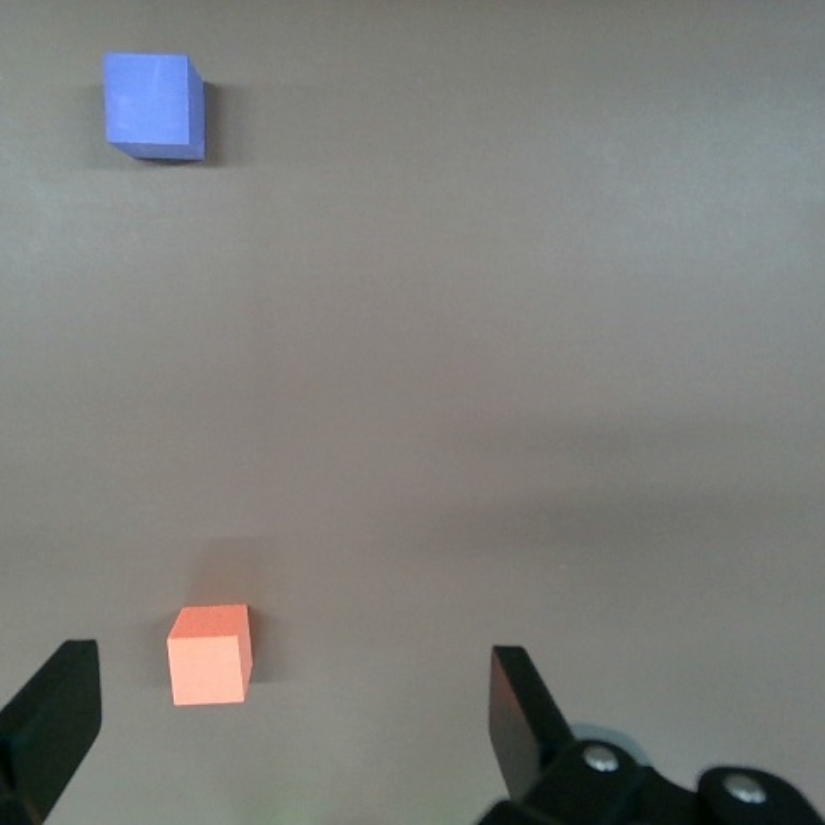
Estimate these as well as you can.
the orange block at column 208, row 657 width across:
7.1 cm
the purple block at column 150, row 103 depth value:
47.4 cm
